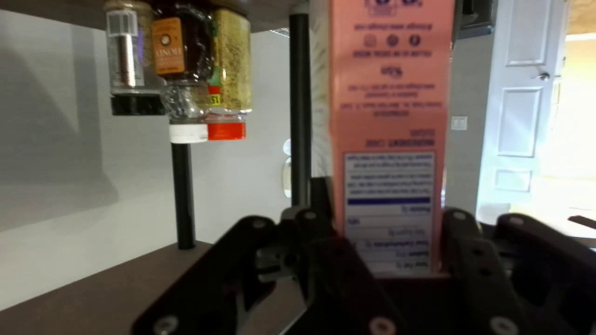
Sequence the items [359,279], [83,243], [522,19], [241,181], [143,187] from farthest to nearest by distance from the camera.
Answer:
[522,19]
[241,181]
[143,187]
[83,243]
[359,279]

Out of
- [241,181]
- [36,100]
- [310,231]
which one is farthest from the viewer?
[241,181]

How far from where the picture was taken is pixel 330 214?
135 mm

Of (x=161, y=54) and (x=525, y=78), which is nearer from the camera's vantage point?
(x=161, y=54)

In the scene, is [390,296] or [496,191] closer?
[390,296]

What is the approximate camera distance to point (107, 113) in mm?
601

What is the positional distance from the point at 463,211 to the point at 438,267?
1.03 inches

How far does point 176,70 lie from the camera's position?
13.40 inches

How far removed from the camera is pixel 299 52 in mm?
410

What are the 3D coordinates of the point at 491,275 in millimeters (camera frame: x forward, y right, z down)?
(88, 49, 28)

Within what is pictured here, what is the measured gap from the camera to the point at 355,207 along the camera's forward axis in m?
0.12

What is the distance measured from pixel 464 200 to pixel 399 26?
3.15 meters

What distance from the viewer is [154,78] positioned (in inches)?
14.42

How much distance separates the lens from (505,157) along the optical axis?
9.237 ft

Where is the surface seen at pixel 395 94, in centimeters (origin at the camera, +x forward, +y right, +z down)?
(11.1, 3.1, -2.4)

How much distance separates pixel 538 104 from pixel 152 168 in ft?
9.77

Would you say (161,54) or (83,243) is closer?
(161,54)

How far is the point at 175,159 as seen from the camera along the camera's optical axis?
0.55 metres

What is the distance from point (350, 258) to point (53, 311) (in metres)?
0.42

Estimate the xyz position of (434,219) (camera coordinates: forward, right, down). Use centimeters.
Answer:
(12.0, 4.7, 1.8)

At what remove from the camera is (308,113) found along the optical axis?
1.390ft

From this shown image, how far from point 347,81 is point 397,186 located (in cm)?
4.0

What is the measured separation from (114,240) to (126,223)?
0.04 m
